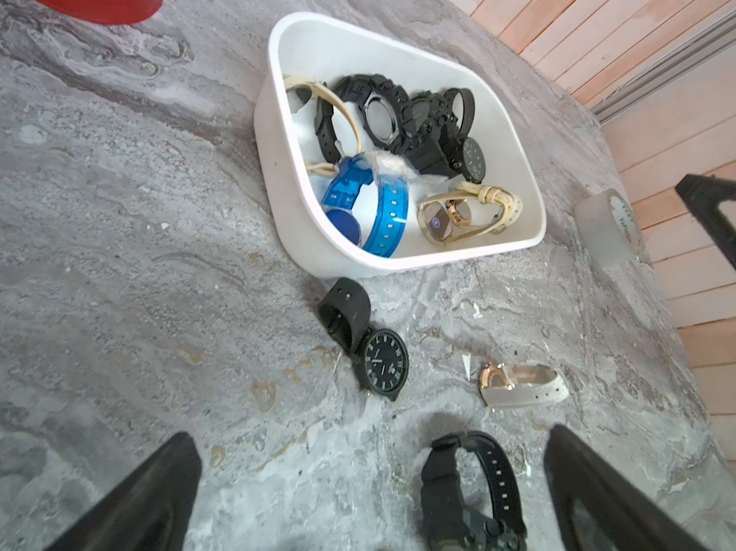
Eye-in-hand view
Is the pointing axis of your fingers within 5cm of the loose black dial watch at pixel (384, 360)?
No
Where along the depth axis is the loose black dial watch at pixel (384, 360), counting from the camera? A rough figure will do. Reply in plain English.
The depth at the loose black dial watch at pixel (384, 360) is 24cm.
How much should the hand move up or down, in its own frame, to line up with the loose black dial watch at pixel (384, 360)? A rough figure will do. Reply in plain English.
For the arm to point straight at the loose black dial watch at pixel (384, 360), its up/down shift in the end effector's frame is 8cm down.
